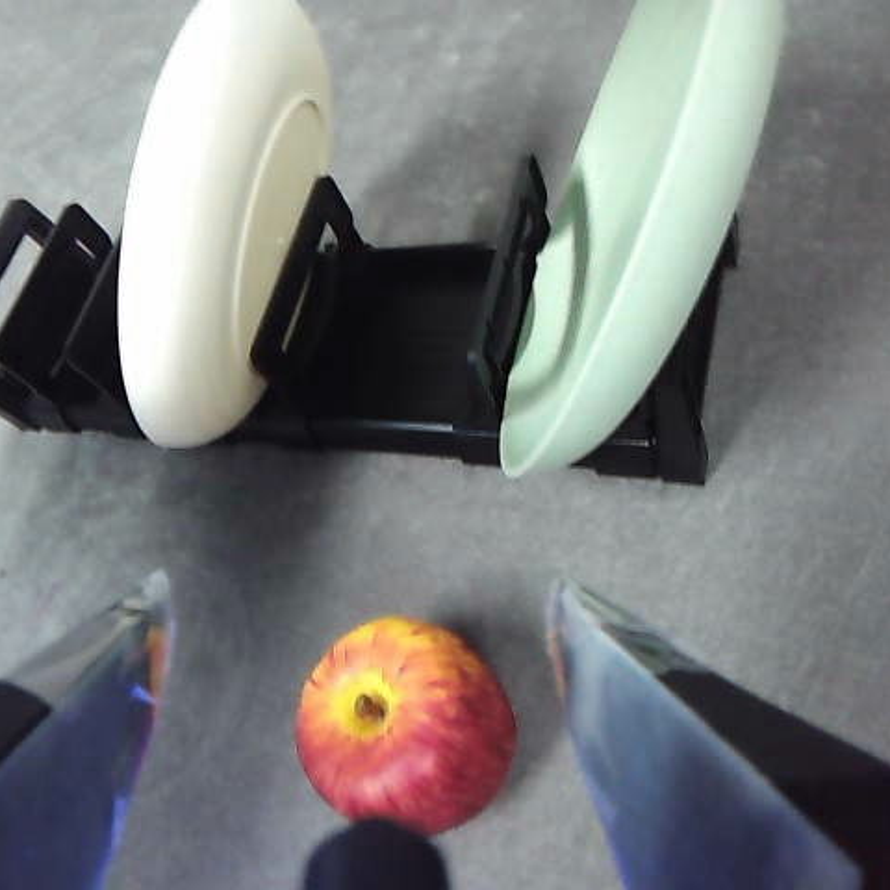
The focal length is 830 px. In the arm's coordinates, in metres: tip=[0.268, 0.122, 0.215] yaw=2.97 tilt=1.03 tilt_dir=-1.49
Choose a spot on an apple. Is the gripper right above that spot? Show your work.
Apple: at (405, 720)
Spot straight below the gripper: (586, 835)
Offset right in the picture ~ -0.043 m
Offset up in the picture ~ 0.027 m
Picture right, in the arm's axes = (cos(yaw), sin(yaw)) = (cos(2.97), sin(2.97)) = (-0.985, 0.171)
Picture up, in the arm's axes = (-sin(yaw), cos(yaw)) = (-0.171, -0.985)
Move = offset right * picture right + offset up * picture up = -0.043 * (-0.985, 0.171) + 0.027 * (-0.171, -0.985) = (0.038, -0.034) m
New position = tip + move = (0.268, 0.122) + (0.038, -0.034) = (0.306, 0.088) m
Distance to move = sqrt(0.038**2 + (-0.034)**2) = 0.051 m
Lined up (within 0.02 m)? 0.051 >= 0.02, so no
